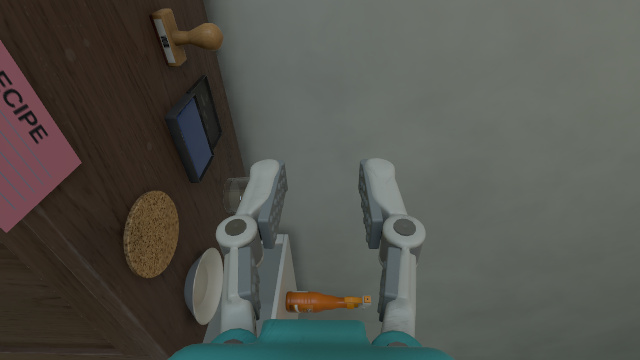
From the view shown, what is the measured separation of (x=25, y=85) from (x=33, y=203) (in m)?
0.082

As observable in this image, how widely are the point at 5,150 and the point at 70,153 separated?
0.048m

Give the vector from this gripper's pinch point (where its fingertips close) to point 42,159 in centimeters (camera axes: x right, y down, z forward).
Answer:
(-20.2, -1.9, 10.1)

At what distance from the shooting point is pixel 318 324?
6.3 centimetres

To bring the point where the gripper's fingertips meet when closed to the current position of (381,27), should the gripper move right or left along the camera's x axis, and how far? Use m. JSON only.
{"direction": "right", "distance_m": 0.106}

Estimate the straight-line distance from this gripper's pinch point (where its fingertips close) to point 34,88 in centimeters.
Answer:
23.8

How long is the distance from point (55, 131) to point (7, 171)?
46mm

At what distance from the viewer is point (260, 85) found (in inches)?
23.80

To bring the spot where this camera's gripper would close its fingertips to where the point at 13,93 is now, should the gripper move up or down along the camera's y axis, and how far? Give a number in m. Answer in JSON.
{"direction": "up", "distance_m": 0.061}

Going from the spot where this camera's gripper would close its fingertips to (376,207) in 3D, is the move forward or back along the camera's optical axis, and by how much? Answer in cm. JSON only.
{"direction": "back", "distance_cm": 1.9}

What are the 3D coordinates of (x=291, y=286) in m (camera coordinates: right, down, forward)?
(-0.086, 0.321, 0.918)

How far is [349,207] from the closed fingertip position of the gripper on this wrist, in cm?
69.6

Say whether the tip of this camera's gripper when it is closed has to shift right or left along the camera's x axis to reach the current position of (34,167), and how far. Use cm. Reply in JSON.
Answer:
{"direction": "left", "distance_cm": 20.3}

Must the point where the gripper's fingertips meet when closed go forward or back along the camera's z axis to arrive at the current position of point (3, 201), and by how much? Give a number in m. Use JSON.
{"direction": "forward", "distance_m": 0.075}

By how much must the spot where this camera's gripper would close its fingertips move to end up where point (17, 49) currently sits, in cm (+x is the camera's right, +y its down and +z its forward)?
(-20.6, -9.3, 8.7)

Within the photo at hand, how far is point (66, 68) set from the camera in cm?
24.5

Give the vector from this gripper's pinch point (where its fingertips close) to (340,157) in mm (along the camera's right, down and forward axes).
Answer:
(47, -56, 588)

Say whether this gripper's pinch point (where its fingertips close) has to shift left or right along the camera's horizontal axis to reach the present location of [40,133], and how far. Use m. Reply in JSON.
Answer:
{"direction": "left", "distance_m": 0.203}

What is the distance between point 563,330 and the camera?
1.190 metres

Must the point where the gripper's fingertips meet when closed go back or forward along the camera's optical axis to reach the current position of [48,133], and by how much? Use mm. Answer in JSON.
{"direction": "forward", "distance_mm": 106}
